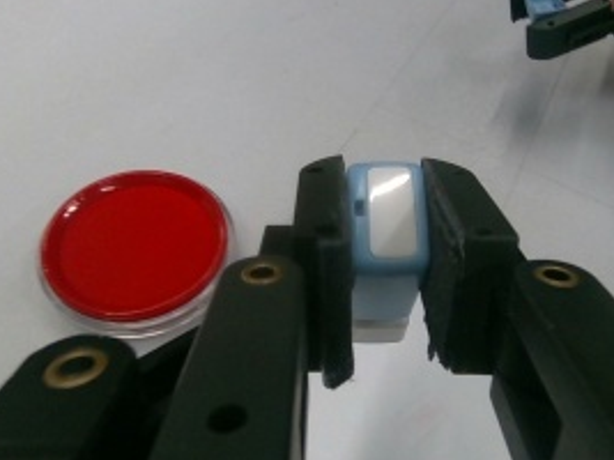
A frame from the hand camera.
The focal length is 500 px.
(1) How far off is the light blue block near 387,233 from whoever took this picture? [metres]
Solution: 0.100 m
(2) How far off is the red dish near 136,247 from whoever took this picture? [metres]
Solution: 0.216 m
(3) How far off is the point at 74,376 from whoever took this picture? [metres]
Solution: 0.063 m
